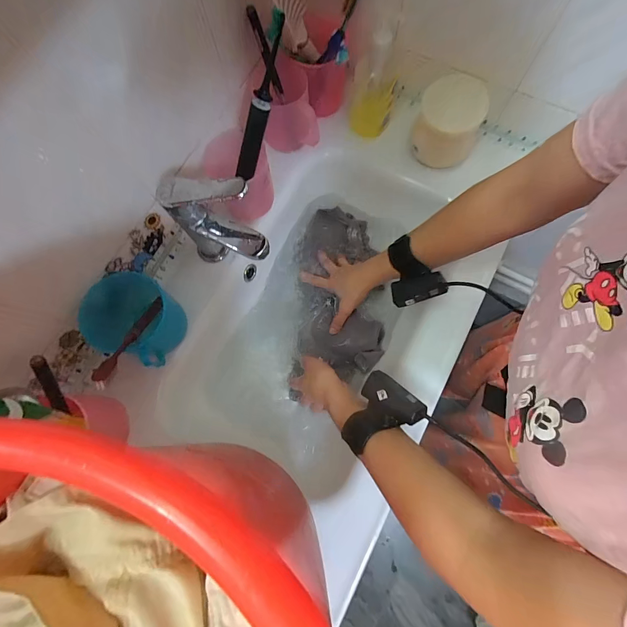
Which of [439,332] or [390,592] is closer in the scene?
[439,332]

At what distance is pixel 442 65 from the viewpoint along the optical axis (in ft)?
1.729

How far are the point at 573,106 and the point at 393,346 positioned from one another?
430mm

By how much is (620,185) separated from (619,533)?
0.677 feet

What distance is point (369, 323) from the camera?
1.861 feet

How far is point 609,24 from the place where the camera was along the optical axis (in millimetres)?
379

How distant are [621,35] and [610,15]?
0.097ft

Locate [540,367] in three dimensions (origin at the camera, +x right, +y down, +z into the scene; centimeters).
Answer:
(17.2, 4.1, 24.6)

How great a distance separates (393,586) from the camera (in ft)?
3.651

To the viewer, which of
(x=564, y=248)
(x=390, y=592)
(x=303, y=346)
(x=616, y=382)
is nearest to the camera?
(x=616, y=382)

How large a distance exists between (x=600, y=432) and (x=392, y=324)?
1.290ft

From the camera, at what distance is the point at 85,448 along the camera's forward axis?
135mm

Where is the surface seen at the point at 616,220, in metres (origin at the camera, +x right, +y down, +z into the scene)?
(0.193, -0.059, 0.206)

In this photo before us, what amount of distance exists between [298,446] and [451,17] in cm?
65.4

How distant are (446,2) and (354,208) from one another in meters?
0.299

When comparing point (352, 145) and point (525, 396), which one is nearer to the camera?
point (525, 396)

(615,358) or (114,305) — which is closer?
(615,358)

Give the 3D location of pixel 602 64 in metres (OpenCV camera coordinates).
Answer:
(0.367, -0.316, 0.413)

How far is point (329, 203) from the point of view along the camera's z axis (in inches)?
24.31

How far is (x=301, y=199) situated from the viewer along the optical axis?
2.013ft

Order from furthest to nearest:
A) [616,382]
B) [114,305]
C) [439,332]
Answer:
[439,332]
[114,305]
[616,382]

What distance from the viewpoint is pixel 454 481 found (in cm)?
30.1

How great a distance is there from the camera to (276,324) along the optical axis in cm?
58.8
